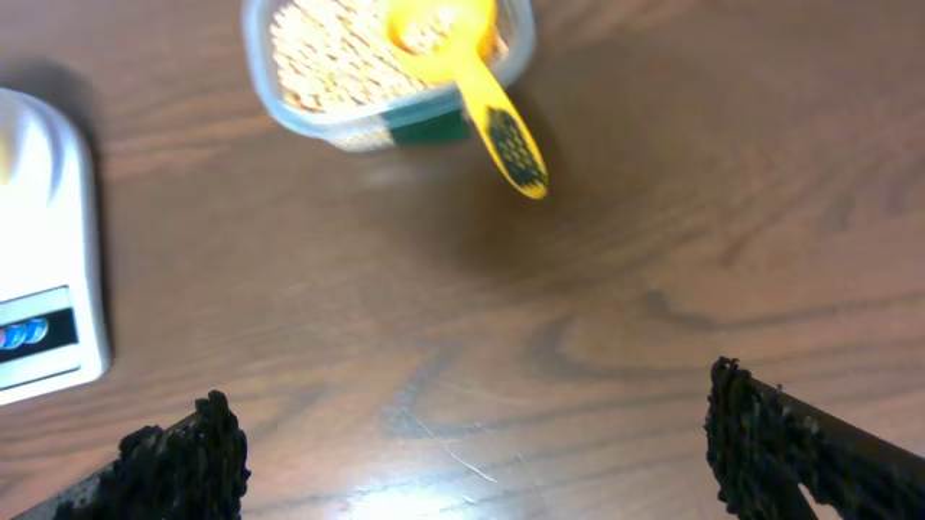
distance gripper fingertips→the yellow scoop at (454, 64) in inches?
roughly 8.0 inches
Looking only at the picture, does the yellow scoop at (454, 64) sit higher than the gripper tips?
yes
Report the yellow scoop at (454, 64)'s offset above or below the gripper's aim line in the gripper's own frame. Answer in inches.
2.4 inches up
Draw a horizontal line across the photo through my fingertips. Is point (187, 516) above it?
no
